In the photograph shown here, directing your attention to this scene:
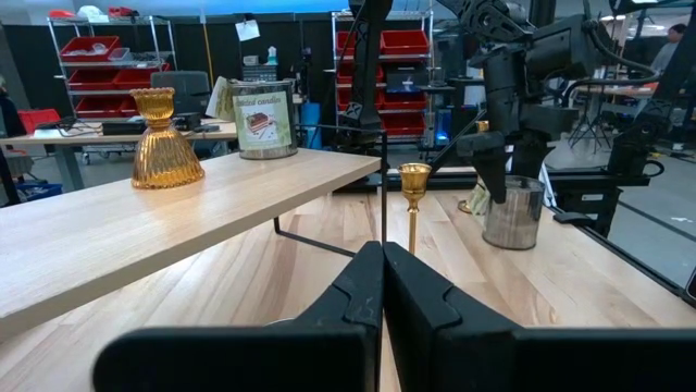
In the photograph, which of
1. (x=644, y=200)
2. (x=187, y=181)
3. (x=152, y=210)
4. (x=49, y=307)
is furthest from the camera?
(x=644, y=200)

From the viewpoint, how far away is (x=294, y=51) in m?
3.51

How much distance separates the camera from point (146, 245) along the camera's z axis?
0.22 meters

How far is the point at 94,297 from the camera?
0.19 meters

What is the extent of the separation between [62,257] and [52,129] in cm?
268.7

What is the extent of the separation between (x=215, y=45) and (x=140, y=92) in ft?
11.74

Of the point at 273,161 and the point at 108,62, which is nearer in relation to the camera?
the point at 273,161

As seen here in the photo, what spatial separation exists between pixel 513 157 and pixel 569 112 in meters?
0.10

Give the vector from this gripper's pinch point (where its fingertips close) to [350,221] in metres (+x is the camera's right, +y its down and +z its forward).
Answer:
(-0.010, 0.020, 0.507)

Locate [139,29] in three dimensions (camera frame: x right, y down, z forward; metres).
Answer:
(-2.039, -1.634, 3.365)

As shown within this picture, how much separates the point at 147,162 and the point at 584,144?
4017 millimetres

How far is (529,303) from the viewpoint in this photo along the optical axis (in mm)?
390

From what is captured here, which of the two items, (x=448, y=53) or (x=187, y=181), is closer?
(x=187, y=181)

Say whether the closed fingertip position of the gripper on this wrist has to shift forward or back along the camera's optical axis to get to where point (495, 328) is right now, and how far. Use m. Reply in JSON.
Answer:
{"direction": "back", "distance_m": 0.053}

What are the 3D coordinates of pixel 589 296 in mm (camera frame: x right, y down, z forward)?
(273, 111, 399)

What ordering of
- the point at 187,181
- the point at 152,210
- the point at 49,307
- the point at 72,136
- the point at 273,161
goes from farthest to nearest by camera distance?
the point at 72,136, the point at 273,161, the point at 187,181, the point at 152,210, the point at 49,307

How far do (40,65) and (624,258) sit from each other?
4796 millimetres

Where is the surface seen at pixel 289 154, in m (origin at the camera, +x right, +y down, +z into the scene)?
(-0.078, -0.058, 0.451)

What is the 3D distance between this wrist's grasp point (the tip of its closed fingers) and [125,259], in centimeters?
17.3

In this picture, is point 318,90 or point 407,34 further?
point 318,90

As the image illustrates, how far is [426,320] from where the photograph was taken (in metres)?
0.06

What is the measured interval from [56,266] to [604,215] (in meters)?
0.90

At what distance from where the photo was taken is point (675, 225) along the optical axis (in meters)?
2.38

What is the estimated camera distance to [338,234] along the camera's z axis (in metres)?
0.57

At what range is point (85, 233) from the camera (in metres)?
0.24

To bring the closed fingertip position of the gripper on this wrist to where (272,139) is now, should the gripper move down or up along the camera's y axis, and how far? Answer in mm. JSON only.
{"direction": "up", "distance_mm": 92}

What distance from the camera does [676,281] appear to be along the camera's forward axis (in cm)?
45.0
